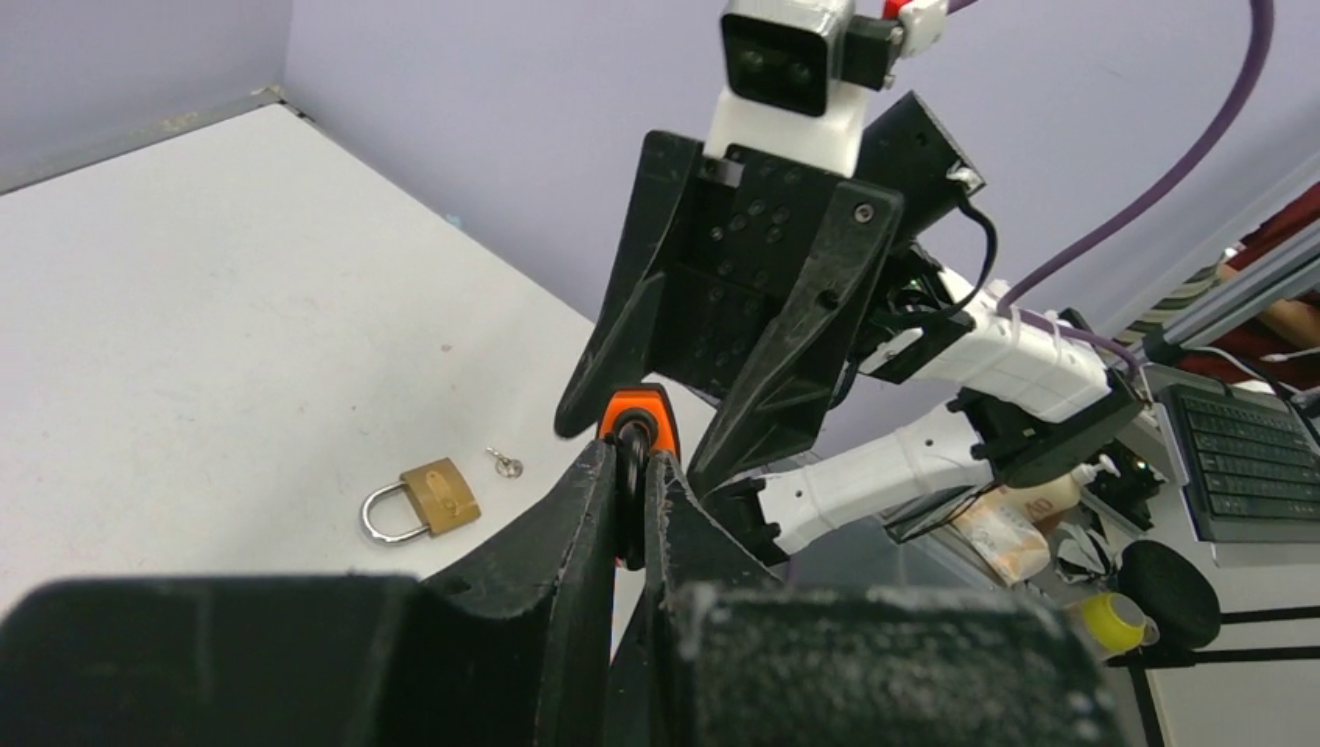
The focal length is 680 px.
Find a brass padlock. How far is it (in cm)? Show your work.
Pixel: (438, 490)
Opposite edges: (363, 526), (467, 485)
Apparent size = sqrt((467 - 363)^2 + (526 - 485)^2) = 112 px
Physical size: about 9.6 cm
Distance = focal length * physical size / apparent size = 680 * 9.6 / 112 = 58.3 cm
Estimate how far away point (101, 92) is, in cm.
67.9
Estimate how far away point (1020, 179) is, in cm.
70.6
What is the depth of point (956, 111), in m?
0.689
